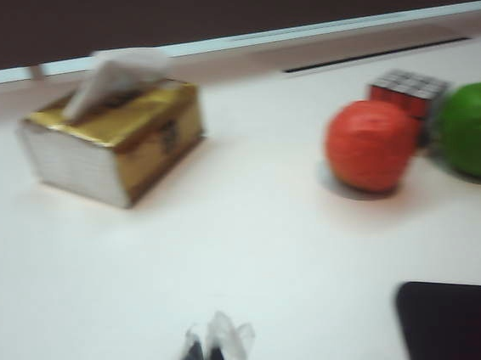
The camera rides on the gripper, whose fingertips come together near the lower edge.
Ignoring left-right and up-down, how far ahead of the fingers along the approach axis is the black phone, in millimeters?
About 96 millimeters.

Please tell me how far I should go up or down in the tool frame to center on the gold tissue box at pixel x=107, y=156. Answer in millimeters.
Down: 28 millimeters.

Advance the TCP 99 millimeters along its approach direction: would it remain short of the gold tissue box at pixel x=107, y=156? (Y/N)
Y.

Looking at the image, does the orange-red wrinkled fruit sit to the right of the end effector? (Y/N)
Y.

